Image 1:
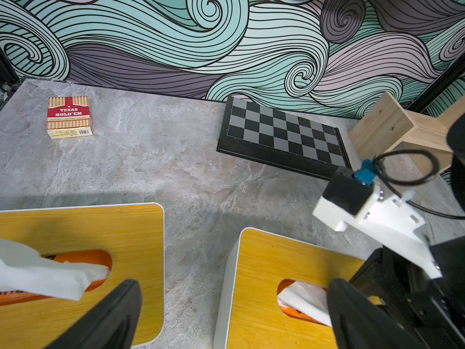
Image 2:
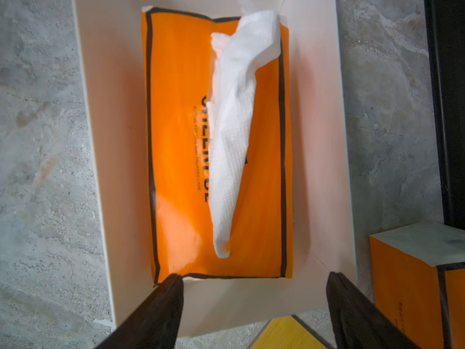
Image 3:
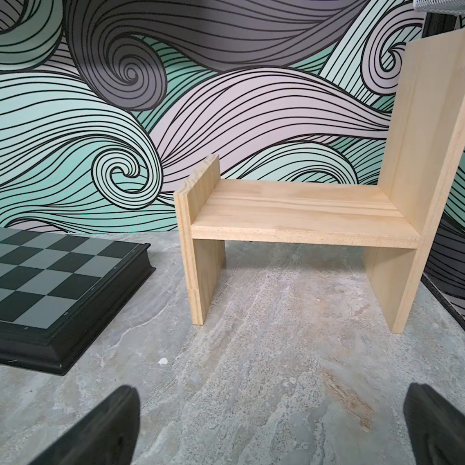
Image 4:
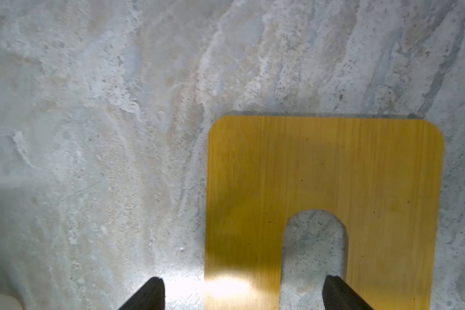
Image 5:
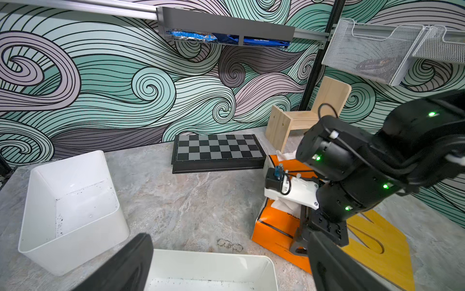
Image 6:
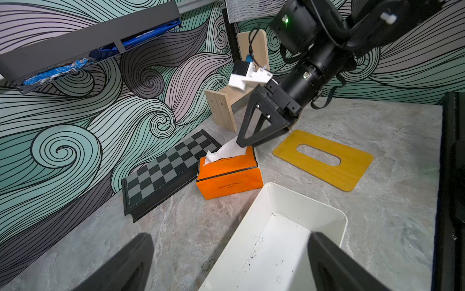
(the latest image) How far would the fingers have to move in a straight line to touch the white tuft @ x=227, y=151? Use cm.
32.7

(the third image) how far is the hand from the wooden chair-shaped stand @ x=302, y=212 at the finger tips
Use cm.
20.6

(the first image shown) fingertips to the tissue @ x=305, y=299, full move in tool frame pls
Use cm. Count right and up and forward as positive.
(8.5, -13.7, 8.4)

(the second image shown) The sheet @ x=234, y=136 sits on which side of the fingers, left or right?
left

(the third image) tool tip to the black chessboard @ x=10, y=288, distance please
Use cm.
32.9

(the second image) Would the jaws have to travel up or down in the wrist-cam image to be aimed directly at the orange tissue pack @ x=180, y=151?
up

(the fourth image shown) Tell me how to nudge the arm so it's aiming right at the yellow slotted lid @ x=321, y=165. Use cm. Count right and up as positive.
(4.4, 4.2)

